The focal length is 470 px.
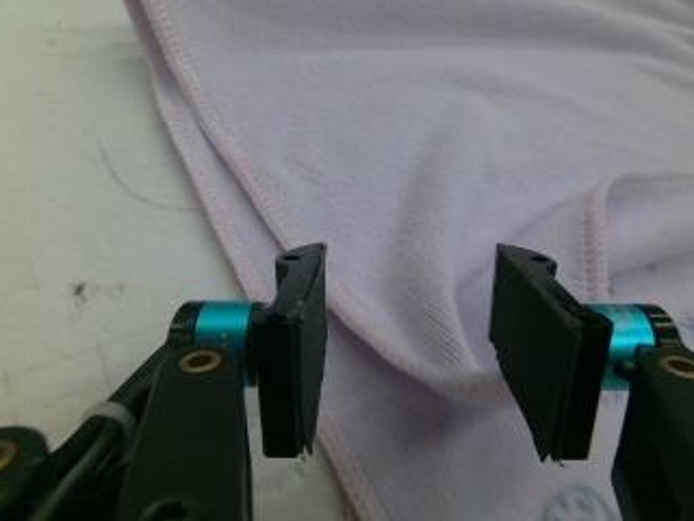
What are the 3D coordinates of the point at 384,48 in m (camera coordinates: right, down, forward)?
(0.018, -0.098, 0.218)

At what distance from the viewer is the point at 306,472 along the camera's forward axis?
0.114 m

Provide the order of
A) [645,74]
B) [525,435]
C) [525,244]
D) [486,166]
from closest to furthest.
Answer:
[525,435] → [525,244] → [486,166] → [645,74]

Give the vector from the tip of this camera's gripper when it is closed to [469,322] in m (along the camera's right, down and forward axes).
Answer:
(0.022, 0.011, 0.024)

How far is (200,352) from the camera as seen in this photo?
72 mm

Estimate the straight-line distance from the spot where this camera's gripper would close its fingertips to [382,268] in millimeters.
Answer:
31

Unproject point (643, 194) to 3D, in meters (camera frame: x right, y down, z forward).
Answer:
(0.127, -0.028, 0.196)

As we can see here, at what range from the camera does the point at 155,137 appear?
0.164 m

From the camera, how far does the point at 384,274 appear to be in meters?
0.141

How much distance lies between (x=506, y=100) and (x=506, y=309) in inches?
6.10

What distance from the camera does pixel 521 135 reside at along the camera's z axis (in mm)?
207

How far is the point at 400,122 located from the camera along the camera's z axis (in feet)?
0.630

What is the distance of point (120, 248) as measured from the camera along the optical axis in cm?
13.7

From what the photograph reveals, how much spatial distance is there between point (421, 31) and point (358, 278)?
0.151 metres

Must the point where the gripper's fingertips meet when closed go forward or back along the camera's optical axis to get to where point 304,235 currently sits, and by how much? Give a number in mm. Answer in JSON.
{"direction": "forward", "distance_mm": 31}

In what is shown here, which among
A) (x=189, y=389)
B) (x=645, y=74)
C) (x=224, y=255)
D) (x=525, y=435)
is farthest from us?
(x=645, y=74)

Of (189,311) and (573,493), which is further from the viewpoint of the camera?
(573,493)

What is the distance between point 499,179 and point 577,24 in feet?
0.485

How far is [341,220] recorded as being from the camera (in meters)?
0.156

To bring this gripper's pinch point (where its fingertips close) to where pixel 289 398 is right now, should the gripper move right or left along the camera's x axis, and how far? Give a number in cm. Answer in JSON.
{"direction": "left", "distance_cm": 2.3}

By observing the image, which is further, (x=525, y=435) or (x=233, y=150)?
(x=233, y=150)

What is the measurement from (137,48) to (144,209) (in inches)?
3.30

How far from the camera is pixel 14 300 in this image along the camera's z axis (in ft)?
0.402

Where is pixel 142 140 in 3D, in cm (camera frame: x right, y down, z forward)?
(-7.0, -4.1, 16.3)

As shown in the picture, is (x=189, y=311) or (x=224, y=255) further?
(x=224, y=255)

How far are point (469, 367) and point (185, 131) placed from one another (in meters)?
0.124

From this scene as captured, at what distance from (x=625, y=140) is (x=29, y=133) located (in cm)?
25.0
